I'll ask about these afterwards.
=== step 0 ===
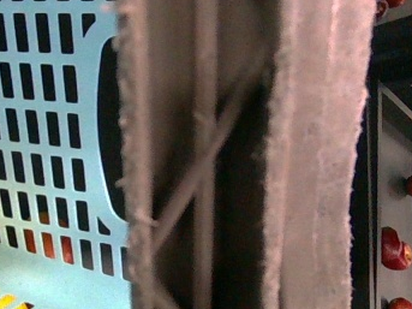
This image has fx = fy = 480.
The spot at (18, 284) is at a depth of thirty-one centimetres.
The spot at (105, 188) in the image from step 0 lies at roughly twenty-nine centimetres from the camera.
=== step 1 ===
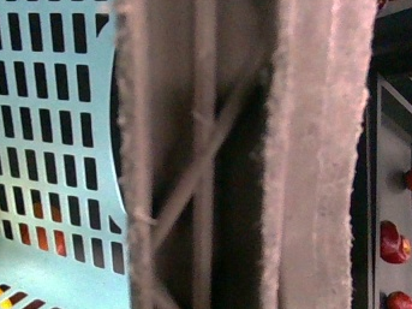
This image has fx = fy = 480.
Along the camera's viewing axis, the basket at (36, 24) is twenty-seven centimetres out.
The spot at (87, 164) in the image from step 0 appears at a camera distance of twenty-nine centimetres.
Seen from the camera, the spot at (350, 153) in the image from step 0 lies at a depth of eight centimetres.
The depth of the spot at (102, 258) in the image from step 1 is thirty centimetres.
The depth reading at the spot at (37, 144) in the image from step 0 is twenty-nine centimetres.
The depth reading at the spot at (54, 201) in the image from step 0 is thirty centimetres.
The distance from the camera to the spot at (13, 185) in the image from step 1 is thirty-one centimetres.
